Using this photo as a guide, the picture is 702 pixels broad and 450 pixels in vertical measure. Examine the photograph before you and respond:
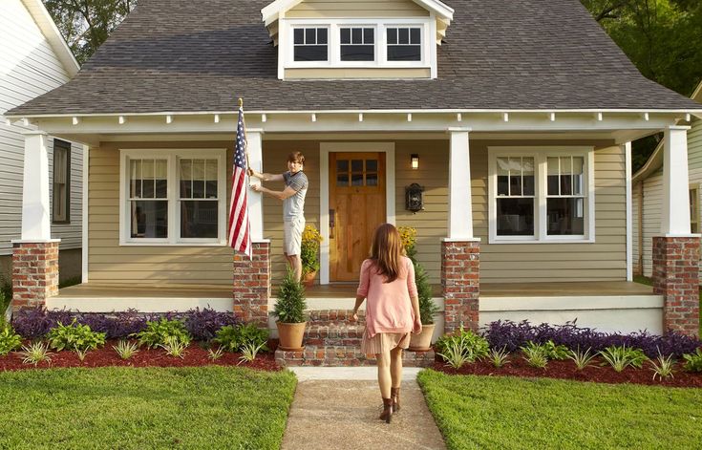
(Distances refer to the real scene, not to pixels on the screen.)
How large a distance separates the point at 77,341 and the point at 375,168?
5.35 meters

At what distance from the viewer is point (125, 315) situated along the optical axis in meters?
7.85

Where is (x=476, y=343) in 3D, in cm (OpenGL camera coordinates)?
(153, -145, -701)

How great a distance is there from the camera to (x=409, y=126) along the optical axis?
7.94 m

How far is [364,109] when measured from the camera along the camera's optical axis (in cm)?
772

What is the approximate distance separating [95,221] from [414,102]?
19.6 ft

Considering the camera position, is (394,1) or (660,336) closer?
(660,336)

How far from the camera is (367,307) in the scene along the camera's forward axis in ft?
16.4

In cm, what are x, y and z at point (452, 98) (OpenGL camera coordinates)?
(143, 178, -812)

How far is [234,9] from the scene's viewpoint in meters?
11.4

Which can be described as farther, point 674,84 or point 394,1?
point 674,84

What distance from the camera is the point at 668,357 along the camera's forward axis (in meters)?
6.97

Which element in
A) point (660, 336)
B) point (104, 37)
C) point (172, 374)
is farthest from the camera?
point (104, 37)

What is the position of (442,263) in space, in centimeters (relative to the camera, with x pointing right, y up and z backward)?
(125, -52, -780)

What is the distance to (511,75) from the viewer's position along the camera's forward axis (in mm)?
9016

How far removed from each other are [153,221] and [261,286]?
3395 mm

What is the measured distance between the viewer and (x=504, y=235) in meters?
9.98

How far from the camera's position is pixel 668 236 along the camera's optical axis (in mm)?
7797

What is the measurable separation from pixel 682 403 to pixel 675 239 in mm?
2976

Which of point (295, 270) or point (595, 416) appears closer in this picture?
point (595, 416)

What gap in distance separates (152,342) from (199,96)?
11.5 feet

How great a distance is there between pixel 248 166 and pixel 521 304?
4.20 meters

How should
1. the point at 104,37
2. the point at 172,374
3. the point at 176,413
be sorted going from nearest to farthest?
the point at 176,413 → the point at 172,374 → the point at 104,37
